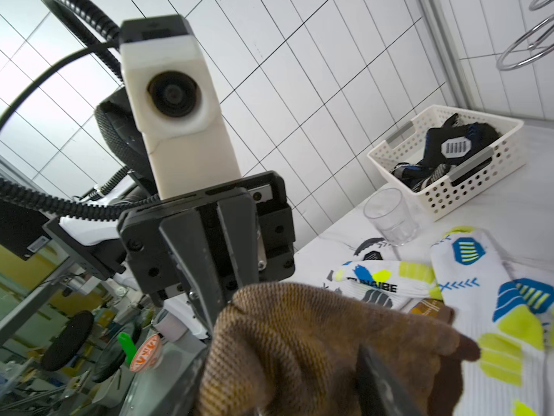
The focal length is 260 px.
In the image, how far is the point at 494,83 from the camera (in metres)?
0.587

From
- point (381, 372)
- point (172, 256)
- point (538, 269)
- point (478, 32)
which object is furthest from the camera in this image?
point (478, 32)

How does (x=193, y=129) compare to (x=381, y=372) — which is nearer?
(x=381, y=372)

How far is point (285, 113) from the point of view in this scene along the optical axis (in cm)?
69.3

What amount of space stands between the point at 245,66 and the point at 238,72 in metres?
0.022

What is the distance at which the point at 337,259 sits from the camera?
2.092 ft

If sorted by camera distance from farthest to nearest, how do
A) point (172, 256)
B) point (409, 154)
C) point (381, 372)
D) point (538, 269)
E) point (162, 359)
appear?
point (162, 359), point (409, 154), point (538, 269), point (172, 256), point (381, 372)

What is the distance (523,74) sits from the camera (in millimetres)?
512

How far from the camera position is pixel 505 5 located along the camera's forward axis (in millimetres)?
472

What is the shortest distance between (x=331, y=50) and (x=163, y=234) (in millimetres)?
668

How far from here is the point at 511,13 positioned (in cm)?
47.0

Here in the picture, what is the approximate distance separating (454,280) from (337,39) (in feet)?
1.861

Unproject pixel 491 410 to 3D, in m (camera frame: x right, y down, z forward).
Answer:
(0.234, 0.206, 0.268)

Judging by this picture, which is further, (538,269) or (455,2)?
(455,2)

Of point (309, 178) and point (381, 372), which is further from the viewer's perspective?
point (309, 178)

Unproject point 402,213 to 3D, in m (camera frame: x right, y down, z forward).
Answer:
(0.249, 0.010, 0.502)

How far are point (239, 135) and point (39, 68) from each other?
18.11 inches

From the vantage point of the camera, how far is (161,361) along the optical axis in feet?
2.812

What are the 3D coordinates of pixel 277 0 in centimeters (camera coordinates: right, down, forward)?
(0.4, -44.2, 60.0)

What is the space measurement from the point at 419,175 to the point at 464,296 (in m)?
0.297

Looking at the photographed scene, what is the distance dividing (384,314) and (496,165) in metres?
0.528

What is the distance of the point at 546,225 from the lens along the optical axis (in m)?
0.373

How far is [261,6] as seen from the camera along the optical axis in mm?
602
